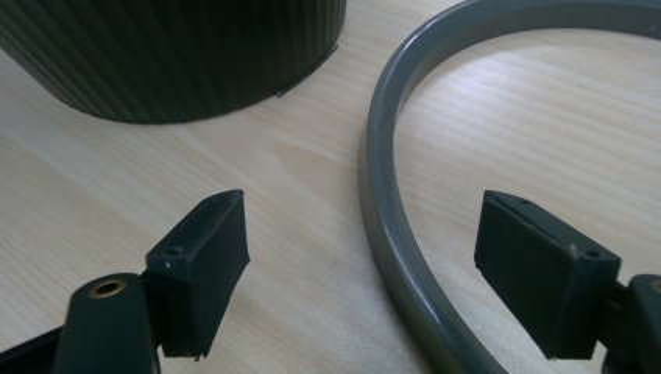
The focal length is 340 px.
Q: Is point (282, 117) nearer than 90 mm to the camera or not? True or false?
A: False
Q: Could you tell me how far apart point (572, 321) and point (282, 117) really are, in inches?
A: Approximately 5.6 in
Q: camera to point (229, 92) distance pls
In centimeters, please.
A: Approximately 16.3 cm
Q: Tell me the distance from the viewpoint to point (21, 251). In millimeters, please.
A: Approximately 138 mm
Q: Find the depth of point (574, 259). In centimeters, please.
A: Approximately 6.3 cm
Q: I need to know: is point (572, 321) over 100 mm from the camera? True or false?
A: False
